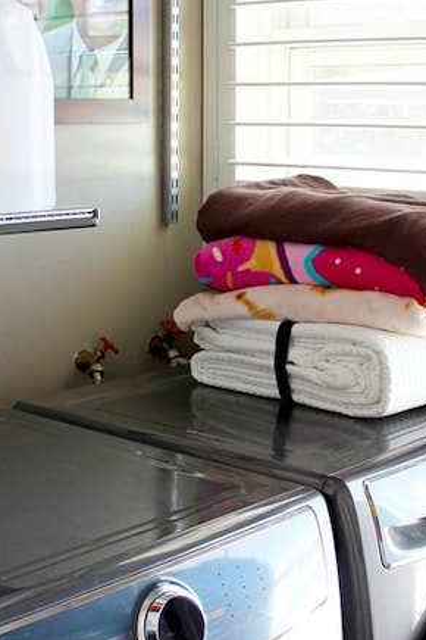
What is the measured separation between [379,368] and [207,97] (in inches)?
34.0

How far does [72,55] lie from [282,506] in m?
1.04

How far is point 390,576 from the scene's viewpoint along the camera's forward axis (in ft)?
5.11

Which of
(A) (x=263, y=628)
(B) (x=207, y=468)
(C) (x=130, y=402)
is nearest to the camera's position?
(A) (x=263, y=628)

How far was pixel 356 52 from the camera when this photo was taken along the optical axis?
2.26 meters

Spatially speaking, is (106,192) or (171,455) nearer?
(171,455)

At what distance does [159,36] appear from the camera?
2.35m

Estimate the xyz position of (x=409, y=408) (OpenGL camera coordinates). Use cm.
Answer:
(32, -14, -188)

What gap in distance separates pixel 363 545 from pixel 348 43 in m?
1.08

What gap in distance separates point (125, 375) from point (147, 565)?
108 cm

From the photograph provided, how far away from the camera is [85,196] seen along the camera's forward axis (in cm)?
221

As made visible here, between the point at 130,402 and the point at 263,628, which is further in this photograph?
the point at 130,402

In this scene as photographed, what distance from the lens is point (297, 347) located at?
1954mm

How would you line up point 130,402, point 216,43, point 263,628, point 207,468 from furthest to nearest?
1. point 216,43
2. point 130,402
3. point 207,468
4. point 263,628

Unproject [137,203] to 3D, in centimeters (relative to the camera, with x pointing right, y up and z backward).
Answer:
(-15, 23, -233)

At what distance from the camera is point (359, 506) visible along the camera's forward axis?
154 centimetres

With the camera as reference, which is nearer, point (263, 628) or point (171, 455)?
point (263, 628)

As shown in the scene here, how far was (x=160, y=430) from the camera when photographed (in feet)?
5.93

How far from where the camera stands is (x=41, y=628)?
1.17 meters

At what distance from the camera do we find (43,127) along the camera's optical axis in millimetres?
1626

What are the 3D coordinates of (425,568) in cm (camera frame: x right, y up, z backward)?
(30, -35, -161)

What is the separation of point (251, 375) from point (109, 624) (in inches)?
33.5

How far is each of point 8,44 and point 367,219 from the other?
25.7 inches
